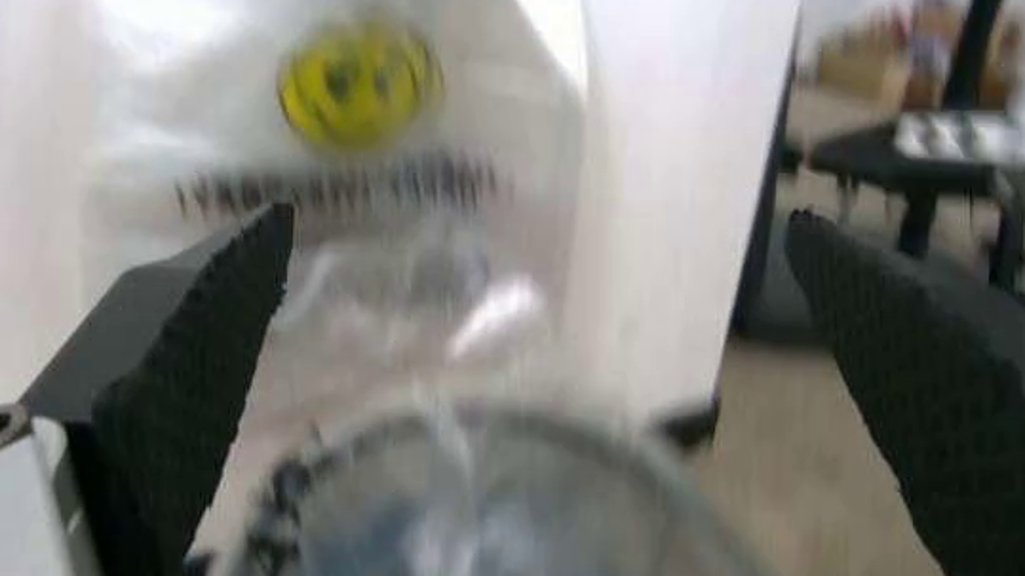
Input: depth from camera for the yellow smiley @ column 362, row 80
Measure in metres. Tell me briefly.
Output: The distance from the camera to the yellow smiley @ column 362, row 80 is 0.417m.
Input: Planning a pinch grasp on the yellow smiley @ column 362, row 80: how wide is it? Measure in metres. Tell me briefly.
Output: The real-world width of the yellow smiley @ column 362, row 80 is close to 0.097m.
